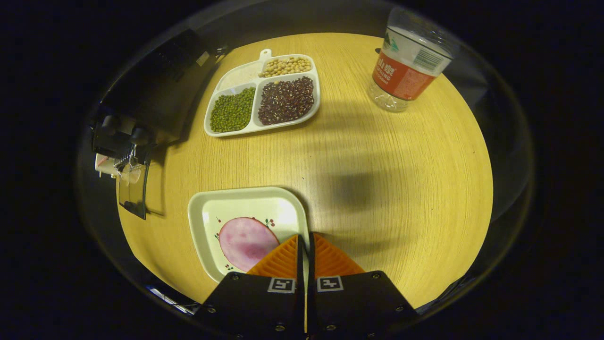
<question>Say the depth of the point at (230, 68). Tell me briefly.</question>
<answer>20.1 centimeters or so.</answer>
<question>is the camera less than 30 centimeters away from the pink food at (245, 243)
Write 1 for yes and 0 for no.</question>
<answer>1</answer>
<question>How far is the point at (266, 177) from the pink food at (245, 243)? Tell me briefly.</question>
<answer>About 8.6 centimeters apart.</answer>
